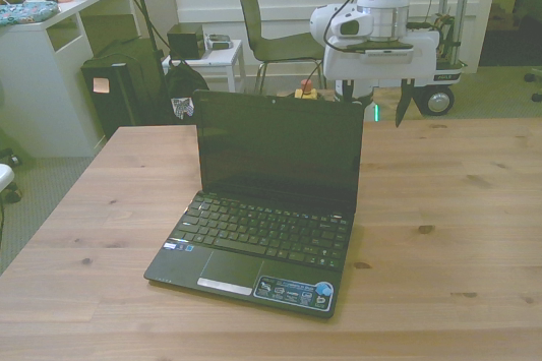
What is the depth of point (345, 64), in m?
0.695
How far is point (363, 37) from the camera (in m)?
0.670
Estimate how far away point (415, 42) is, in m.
0.675
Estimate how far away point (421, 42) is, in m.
0.675
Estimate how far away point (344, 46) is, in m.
0.679
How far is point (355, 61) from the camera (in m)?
0.692
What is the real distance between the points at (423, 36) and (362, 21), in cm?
11.2
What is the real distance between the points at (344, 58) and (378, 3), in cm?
10.7
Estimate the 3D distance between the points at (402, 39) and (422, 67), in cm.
6.4
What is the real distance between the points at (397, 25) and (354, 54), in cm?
8.5
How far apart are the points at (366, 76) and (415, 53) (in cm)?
9.1
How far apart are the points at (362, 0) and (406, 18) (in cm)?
7.8
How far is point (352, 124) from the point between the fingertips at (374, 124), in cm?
4.6
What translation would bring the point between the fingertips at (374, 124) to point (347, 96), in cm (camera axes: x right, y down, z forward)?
-5.8, -5.0, -3.7
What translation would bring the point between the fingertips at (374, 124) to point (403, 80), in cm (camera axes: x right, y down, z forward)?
4.1, -7.5, -5.2
